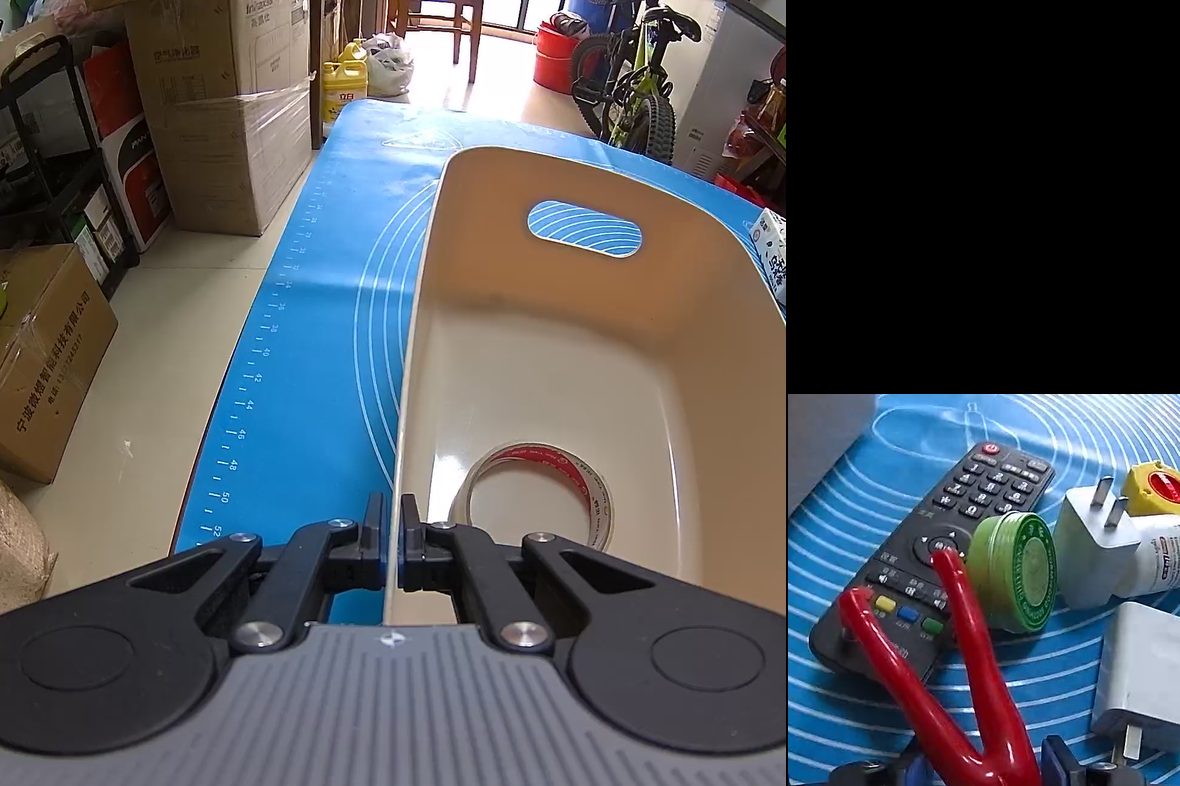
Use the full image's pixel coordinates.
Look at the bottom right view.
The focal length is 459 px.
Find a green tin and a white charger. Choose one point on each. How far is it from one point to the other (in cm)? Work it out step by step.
Green tin: at (1016, 571), depth ≈ 16.3 cm
White charger: at (1157, 683), depth ≈ 16.4 cm
Difference across the image ≈ 6.7 cm
Depth difference = 16.4 - 16.3 = 0.1 cm
Distance = √(difference across the image² + depth difference²) = √(6.7² + 0.1²) = 6.7 cm
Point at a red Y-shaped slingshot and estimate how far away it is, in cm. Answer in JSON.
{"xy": [1003, 758], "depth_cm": 11.5}
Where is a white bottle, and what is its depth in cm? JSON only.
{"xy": [1172, 554], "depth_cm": 19.2}
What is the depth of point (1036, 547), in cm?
17.5
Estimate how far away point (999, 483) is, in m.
0.223
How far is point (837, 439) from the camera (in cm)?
21.8
